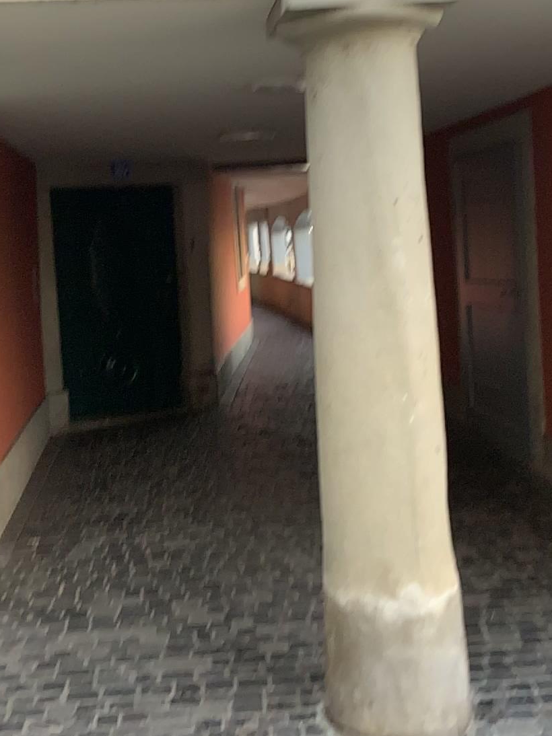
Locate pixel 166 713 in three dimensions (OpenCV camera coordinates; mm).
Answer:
(-346, 1090, 3483)

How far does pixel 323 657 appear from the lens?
11.9 feet

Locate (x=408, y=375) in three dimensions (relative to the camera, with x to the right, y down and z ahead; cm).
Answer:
(39, 2, 320)

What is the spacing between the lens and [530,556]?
4.79m

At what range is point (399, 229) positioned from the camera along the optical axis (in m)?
3.15

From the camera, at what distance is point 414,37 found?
319cm

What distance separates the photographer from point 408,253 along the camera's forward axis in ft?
10.5

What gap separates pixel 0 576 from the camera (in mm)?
4795

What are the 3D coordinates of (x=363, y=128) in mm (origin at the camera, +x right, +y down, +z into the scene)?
(255, -696, 3093)

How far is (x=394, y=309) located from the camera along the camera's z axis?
3171 millimetres

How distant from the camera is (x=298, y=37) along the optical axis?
3180 mm

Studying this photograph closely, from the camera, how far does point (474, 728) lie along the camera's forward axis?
3303 millimetres
